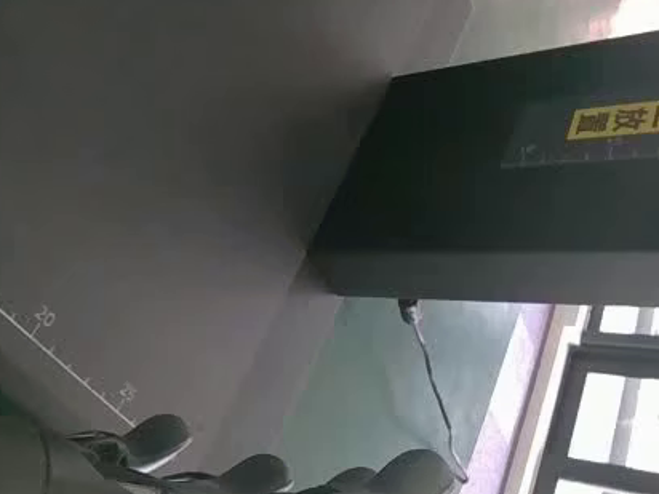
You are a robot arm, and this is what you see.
Operator: Give me the depth of pixel (234,168). (in inches)
Robot: Around 11.7 in.
Operator: Of the two, pixel (151,26) and pixel (285,146), which one is farther back?
Robot: Pixel (285,146), I'd say.
Operator: Depth reading at pixel (138,317) in inches?
Robot: It's roughly 9.8 in from the lens.
